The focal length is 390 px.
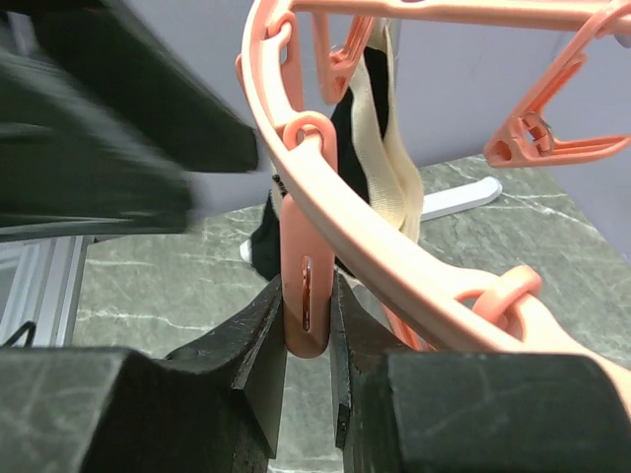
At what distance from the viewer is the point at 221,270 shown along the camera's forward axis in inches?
20.91

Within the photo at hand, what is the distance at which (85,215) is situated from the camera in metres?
0.09

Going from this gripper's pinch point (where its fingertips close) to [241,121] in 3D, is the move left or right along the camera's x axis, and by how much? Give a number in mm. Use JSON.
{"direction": "left", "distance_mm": 21}

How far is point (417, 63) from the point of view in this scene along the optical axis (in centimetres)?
50.0

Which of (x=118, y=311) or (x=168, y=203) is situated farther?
(x=118, y=311)

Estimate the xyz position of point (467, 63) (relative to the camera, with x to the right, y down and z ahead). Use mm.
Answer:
(196, -231, 520)

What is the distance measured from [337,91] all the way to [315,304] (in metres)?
0.10

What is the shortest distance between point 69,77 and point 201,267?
0.43 m

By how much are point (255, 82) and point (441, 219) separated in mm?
479

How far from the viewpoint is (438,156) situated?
63.4 centimetres

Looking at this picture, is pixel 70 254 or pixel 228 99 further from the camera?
pixel 70 254

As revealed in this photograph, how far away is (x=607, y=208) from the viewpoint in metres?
0.51

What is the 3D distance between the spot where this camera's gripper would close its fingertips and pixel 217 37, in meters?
0.37

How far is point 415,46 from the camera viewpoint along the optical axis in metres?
0.48

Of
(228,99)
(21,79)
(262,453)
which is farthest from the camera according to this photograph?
(228,99)

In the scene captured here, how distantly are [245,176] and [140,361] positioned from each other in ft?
1.78

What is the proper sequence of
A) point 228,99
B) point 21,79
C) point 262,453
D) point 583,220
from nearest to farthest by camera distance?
1. point 21,79
2. point 262,453
3. point 228,99
4. point 583,220

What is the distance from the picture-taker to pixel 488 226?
0.54m

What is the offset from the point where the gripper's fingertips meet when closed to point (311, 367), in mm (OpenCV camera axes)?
(-8, 133, 293)

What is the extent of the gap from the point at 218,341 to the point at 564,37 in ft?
2.10

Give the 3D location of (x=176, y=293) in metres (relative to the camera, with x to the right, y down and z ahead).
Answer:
(-0.194, 0.078, 0.515)

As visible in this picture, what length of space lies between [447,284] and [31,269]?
0.65 meters

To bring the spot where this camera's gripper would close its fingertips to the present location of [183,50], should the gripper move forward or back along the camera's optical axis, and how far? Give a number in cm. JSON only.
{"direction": "forward", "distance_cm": 26.9}

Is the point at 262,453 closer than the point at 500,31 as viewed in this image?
Yes

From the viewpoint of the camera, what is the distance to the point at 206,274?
529mm

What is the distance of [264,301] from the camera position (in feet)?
0.37

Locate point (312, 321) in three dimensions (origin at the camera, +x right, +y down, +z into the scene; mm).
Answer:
(-4, 29, 129)
